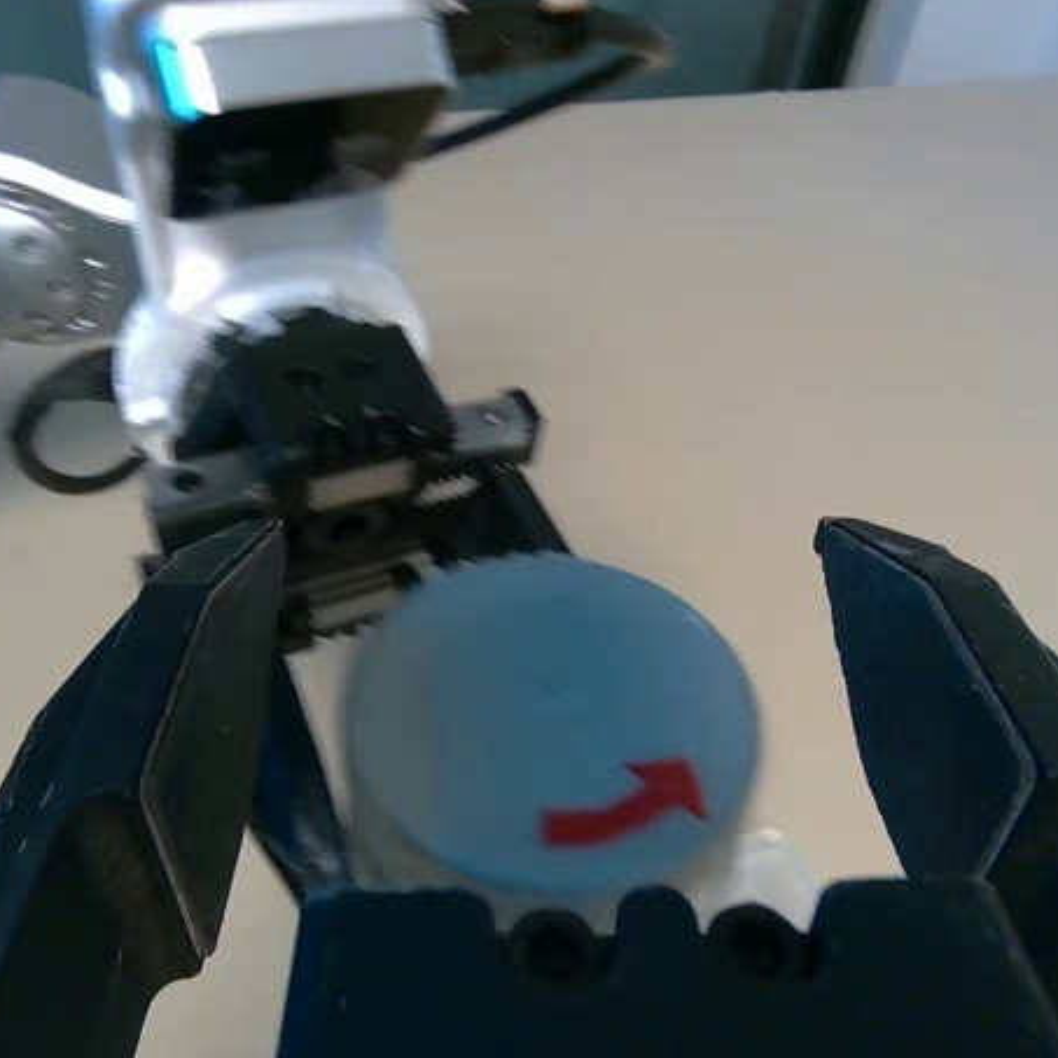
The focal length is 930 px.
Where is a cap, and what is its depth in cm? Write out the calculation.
Pixel: (552, 718)
Endpoints: (346, 694), (759, 756)
Size in pixels = sqrt((759 - 346)**2 + (756 - 694)**2) = 418 px
True size ~ 5.0 cm
Depth = focal length * true size / size in pixels = 930 * 5.0 / 418 = 11.1 cm
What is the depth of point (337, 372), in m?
0.170
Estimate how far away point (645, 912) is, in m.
0.062
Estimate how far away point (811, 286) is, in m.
0.573
